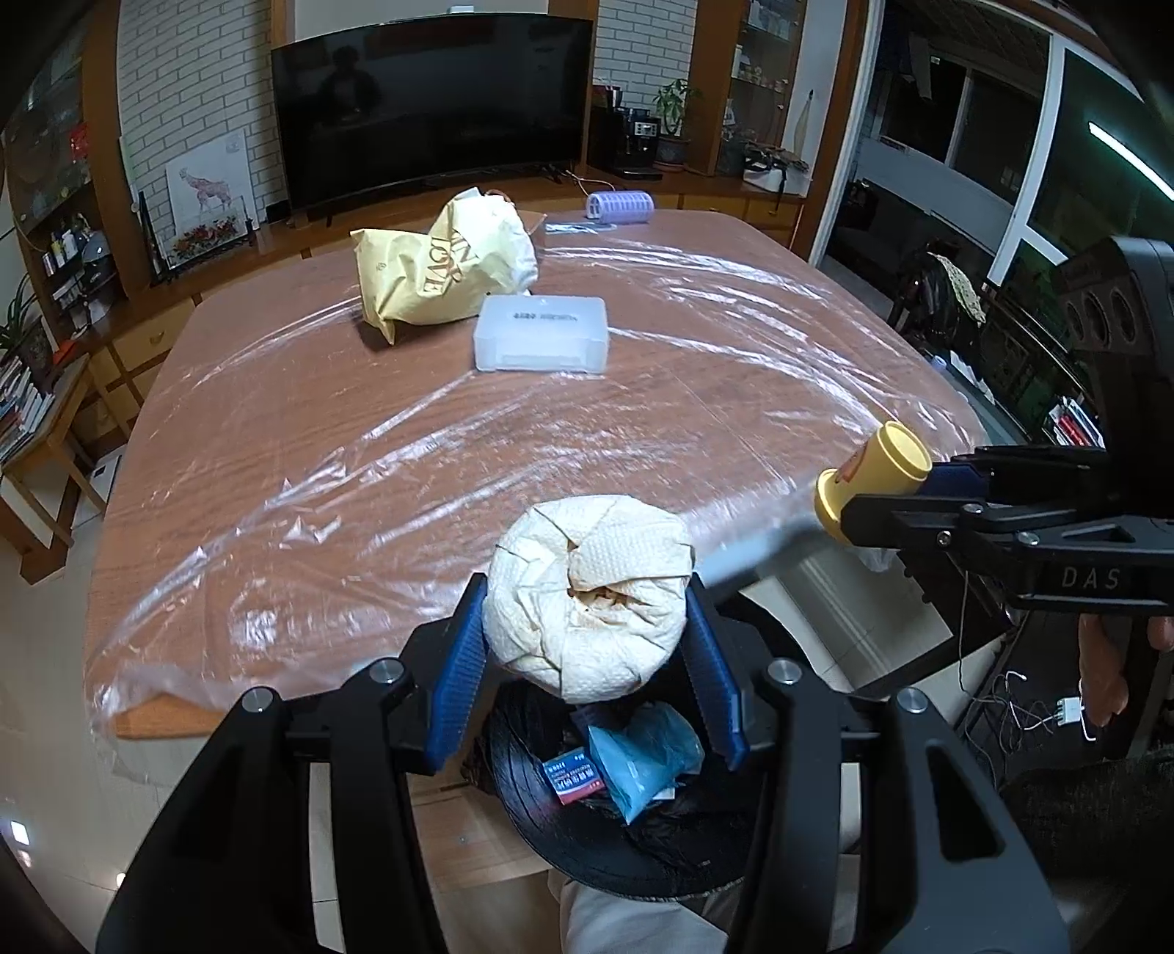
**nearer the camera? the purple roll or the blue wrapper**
The blue wrapper.

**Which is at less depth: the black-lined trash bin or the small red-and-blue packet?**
The black-lined trash bin.

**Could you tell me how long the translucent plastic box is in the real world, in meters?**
0.079 m.

